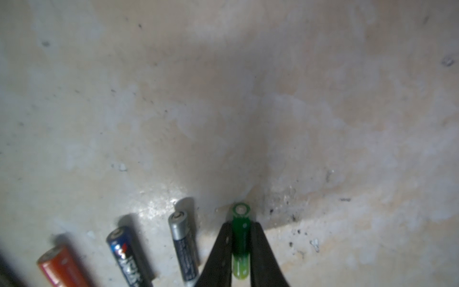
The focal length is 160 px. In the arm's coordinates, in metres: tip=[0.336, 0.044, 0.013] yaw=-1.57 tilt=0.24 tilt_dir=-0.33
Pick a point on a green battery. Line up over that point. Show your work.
Green battery: at (240, 215)
Going straight down, the gripper lands at: (241, 234)
Offset right in the image ≈ -0.002 m
Offset up in the image ≈ 0.016 m
Image right, in the arm's axes = (cos(yaw), sin(yaw)) = (cos(-1.57), sin(-1.57)) = (0.001, -1.000)
Image up, in the arm's axes = (-sin(yaw), cos(yaw)) = (1.000, 0.001)
Move = offset right * image right + offset up * image up = -0.002 * (0.001, -1.000) + 0.016 * (1.000, 0.001) = (0.016, 0.002) m
Goal = tip + move = (0.336, 0.044) + (0.016, 0.002) = (0.352, 0.046) m
Distance to move = sqrt(0.016^2 + 0.002^2) = 0.016 m
Lined up before moving (within 0.02 m)? 0.016 < 0.02, so yes
